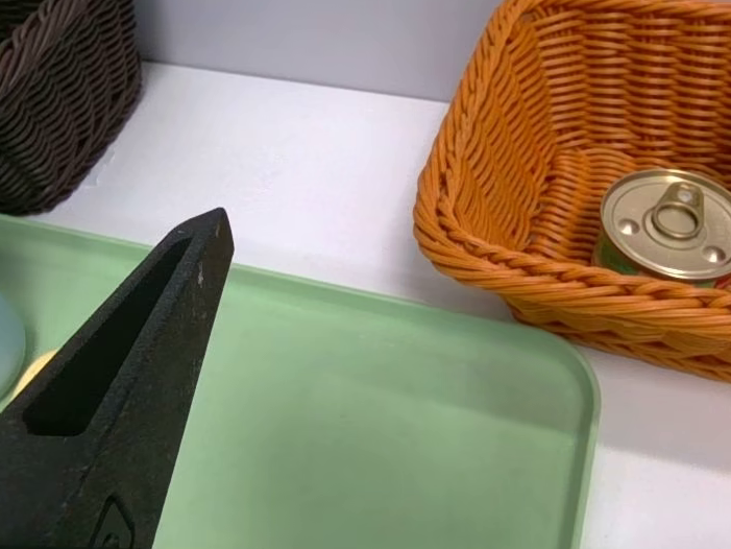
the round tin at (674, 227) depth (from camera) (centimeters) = 28.1
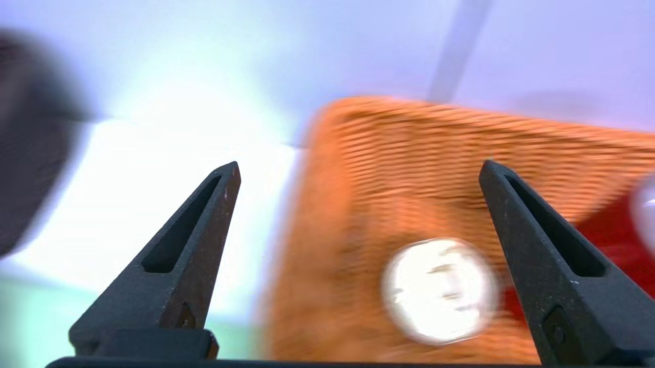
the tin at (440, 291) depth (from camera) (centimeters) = 21.5
